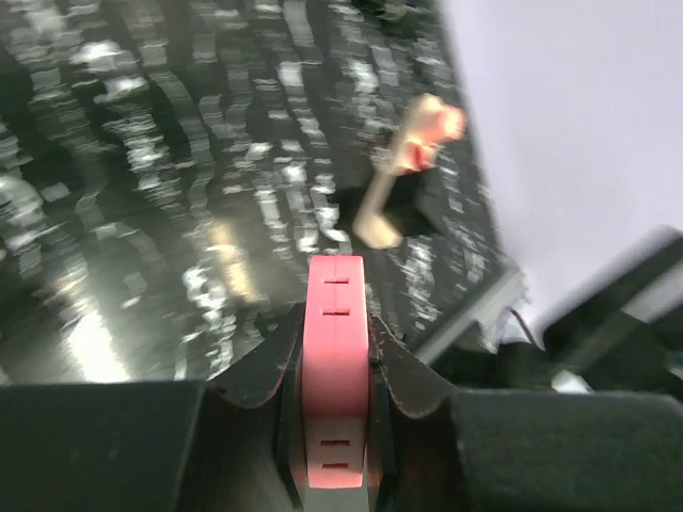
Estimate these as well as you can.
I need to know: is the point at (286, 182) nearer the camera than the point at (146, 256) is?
no
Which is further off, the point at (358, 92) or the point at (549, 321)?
point at (358, 92)
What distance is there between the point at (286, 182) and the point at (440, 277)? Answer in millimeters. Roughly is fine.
302
